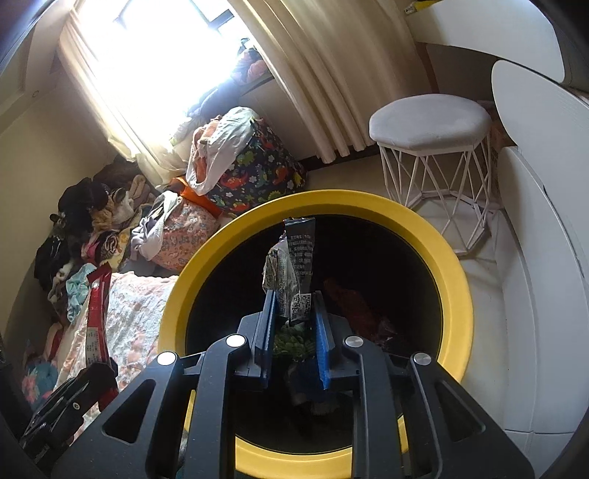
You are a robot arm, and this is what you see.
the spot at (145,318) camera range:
326 millimetres
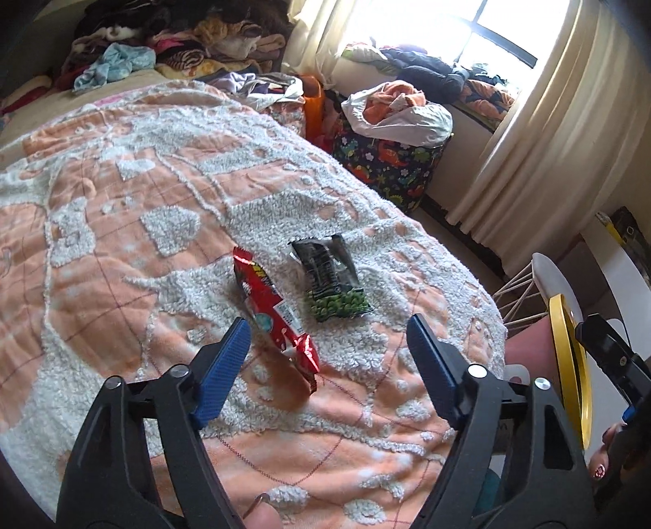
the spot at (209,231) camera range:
188 millimetres
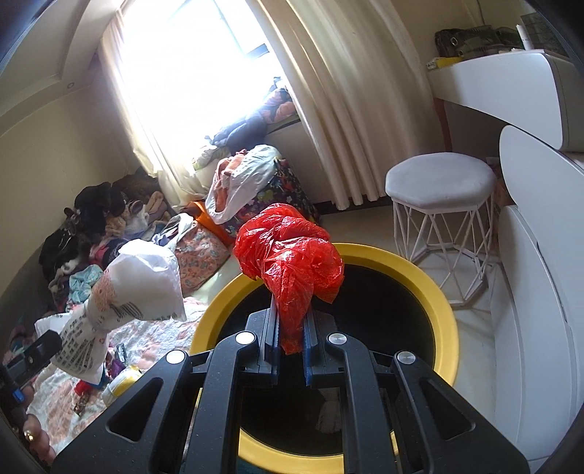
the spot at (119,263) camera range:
116 millimetres
